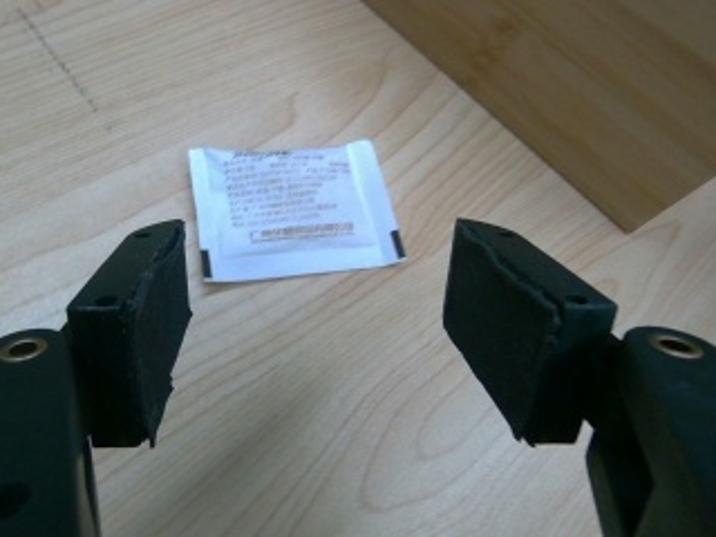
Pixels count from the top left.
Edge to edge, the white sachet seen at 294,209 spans 6.7 centimetres.
